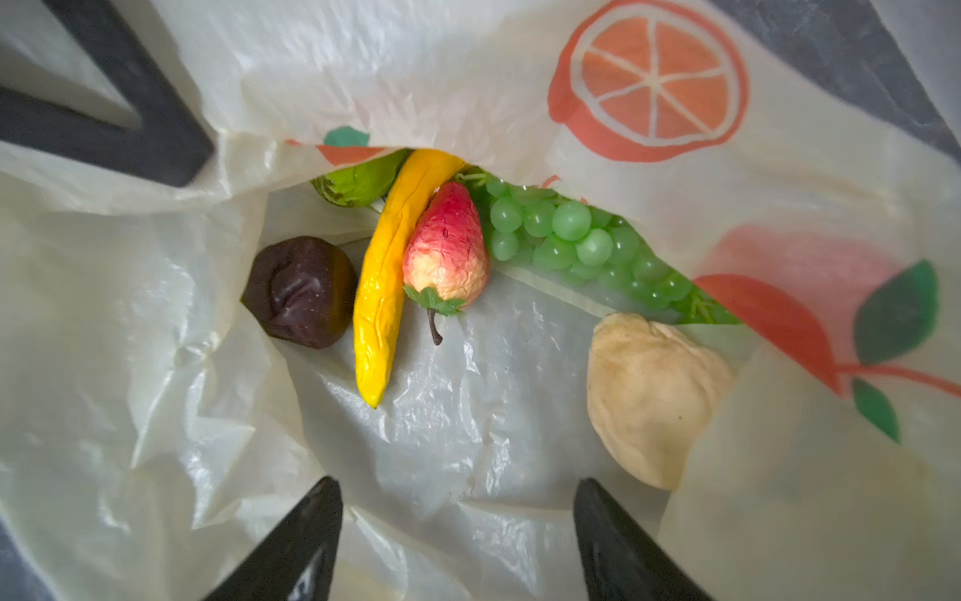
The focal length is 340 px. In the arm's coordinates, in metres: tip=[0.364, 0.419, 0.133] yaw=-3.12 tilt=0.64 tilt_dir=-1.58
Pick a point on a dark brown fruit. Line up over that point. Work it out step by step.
Dark brown fruit: pixel (302, 291)
Going straight down, the gripper lands at: (452, 422)
Error right in the picture ≈ -0.078 m
Error up in the picture ≈ 0.068 m
Picture right, in the arm's axes = (cos(yaw), sin(yaw)) = (cos(-3.12), sin(-3.12)) = (-1.000, -0.022)
Picture up, in the arm's axes = (-sin(yaw), cos(yaw)) = (0.022, -1.000)
Move = error right × picture right + error up × picture up = -0.078 × (-1.000, -0.022) + 0.068 × (0.022, -1.000) = (0.079, -0.066) m
Target = tip + move = (0.364, 0.419) + (0.079, -0.066) = (0.443, 0.353) m
Distance to move = √(0.079² + (-0.066)²) = 0.103 m
Lined up already (within 0.02 m)? 0.103 ≥ 0.02, so no
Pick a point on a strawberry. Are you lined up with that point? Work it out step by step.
Strawberry: pixel (447, 254)
Going straight down, the gripper lands at: (452, 422)
Error right in the picture ≈ -0.003 m
Error up in the picture ≈ 0.085 m
Picture right, in the arm's axes = (cos(yaw), sin(yaw)) = (cos(-3.12), sin(-3.12)) = (-1.000, -0.022)
Picture up, in the arm's axes = (-sin(yaw), cos(yaw)) = (0.022, -1.000)
Move = error right × picture right + error up × picture up = -0.003 × (-1.000, -0.022) + 0.085 × (0.022, -1.000) = (0.005, -0.085) m
Target = tip + move = (0.364, 0.419) + (0.005, -0.085) = (0.369, 0.334) m
Distance to move = √(0.005² + (-0.085)²) = 0.085 m
Lined up (within 0.02 m)? 0.085 ≥ 0.02, so no
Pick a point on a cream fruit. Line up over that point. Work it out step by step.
Cream fruit: pixel (649, 396)
Going straight down, the gripper lands at: (452, 422)
Error right in the picture ≈ 0.090 m
Error up in the picture ≈ 0.019 m
Picture right, in the arm's axes = (cos(yaw), sin(yaw)) = (cos(-3.12), sin(-3.12)) = (-1.000, -0.022)
Picture up, in the arm's axes = (-sin(yaw), cos(yaw)) = (0.022, -1.000)
Move = error right × picture right + error up × picture up = 0.090 × (-1.000, -0.022) + 0.019 × (0.022, -1.000) = (-0.090, -0.021) m
Target = tip + move = (0.364, 0.419) + (-0.090, -0.021) = (0.274, 0.398) m
Distance to move = √((-0.090)² + (-0.021)²) = 0.092 m
Lined up already (within 0.02 m)? 0.092 ≥ 0.02, so no
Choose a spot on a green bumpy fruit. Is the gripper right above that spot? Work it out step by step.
Green bumpy fruit: pixel (358, 182)
Going straight down, the gripper lands at: (452, 422)
Error right in the picture ≈ -0.053 m
Error up in the picture ≈ 0.127 m
Picture right, in the arm's axes = (cos(yaw), sin(yaw)) = (cos(-3.12), sin(-3.12)) = (-1.000, -0.022)
Picture up, in the arm's axes = (-sin(yaw), cos(yaw)) = (0.022, -1.000)
Move = error right × picture right + error up × picture up = -0.053 × (-1.000, -0.022) + 0.127 × (0.022, -1.000) = (0.056, -0.126) m
Target = tip + move = (0.364, 0.419) + (0.056, -0.126) = (0.420, 0.293) m
Distance to move = √(0.056² + (-0.126)²) = 0.138 m
Lined up (within 0.02 m)? 0.138 ≥ 0.02, so no
